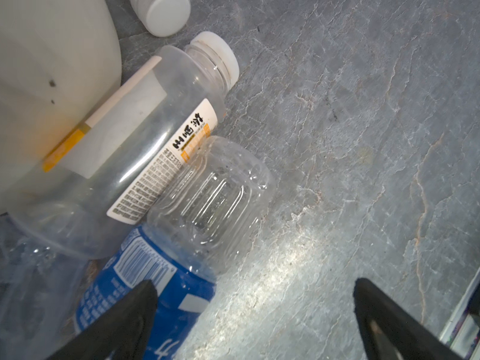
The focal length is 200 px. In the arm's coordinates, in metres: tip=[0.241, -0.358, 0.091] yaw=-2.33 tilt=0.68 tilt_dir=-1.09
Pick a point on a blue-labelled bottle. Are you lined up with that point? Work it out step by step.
Blue-labelled bottle: at (159, 268)
Where the gripper would land if it went straight down: (225, 259)
Gap right in the image ~ -0.041 m
Gap up in the image ~ 0.010 m (measured in the arm's xy plane; from this camera angle, the point appears below the landing spot)
Image right, in the arm's axes = (cos(yaw), sin(yaw)) = (cos(-2.33), sin(-2.33)) = (-0.688, -0.725)
Image up, in the arm's axes = (-sin(yaw), cos(yaw)) = (0.725, -0.688)
Move = gap right * image right + gap up * image up = -0.041 * (-0.688, -0.725) + 0.010 * (0.725, -0.688) = (0.035, 0.023) m
New position = tip + move = (0.241, -0.358) + (0.035, 0.023) = (0.276, -0.335) m
Length of the move = sqrt(0.035**2 + 0.023**2) = 0.042 m
Lined up (within 0.02 m)? 0.042 >= 0.02, so no
